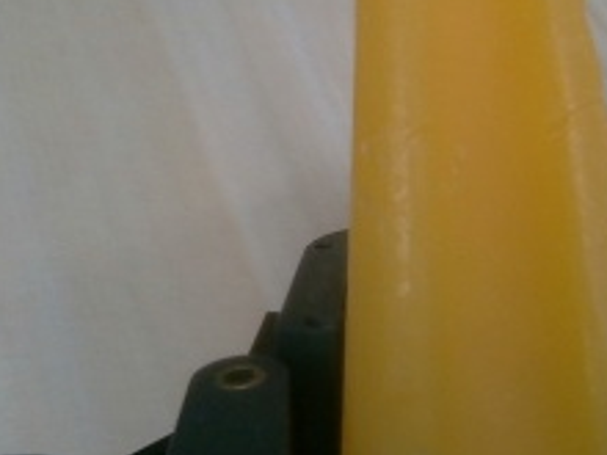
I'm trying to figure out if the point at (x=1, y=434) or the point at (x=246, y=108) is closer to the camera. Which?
the point at (x=1, y=434)
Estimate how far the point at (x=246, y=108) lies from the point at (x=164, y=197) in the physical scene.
about 34 millimetres
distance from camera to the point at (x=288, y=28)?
about 185 millimetres
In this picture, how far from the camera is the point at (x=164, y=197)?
about 164 millimetres
